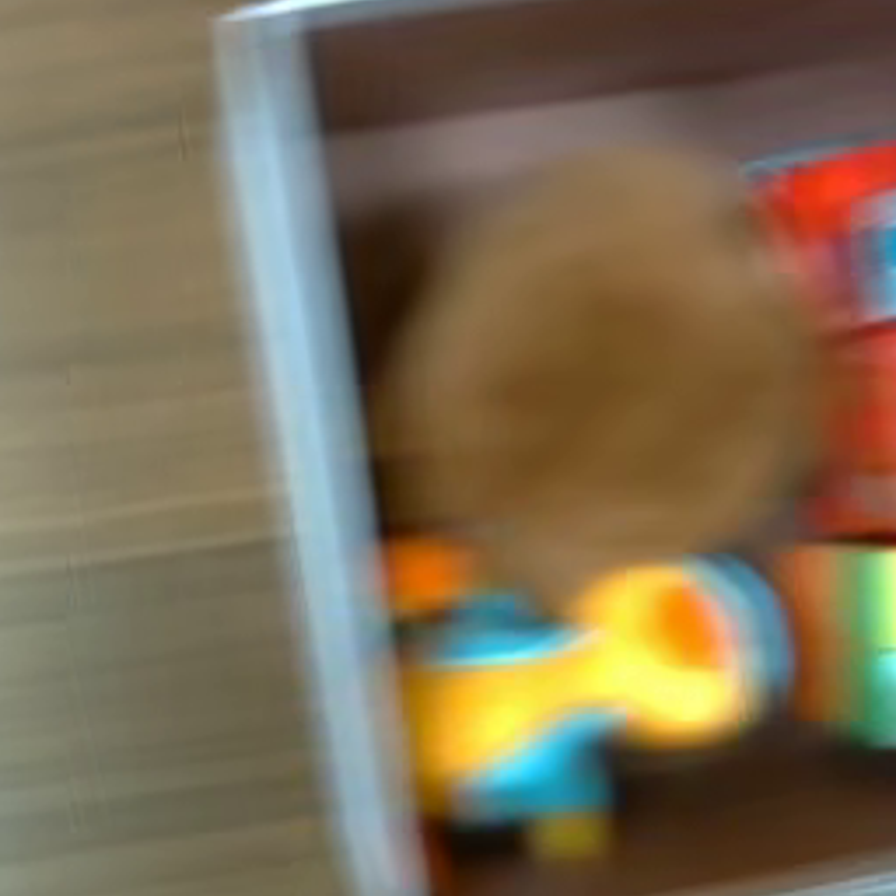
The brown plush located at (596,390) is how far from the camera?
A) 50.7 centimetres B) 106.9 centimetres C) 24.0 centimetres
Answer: C)
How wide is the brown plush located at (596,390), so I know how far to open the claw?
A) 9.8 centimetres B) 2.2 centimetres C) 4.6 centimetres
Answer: A)
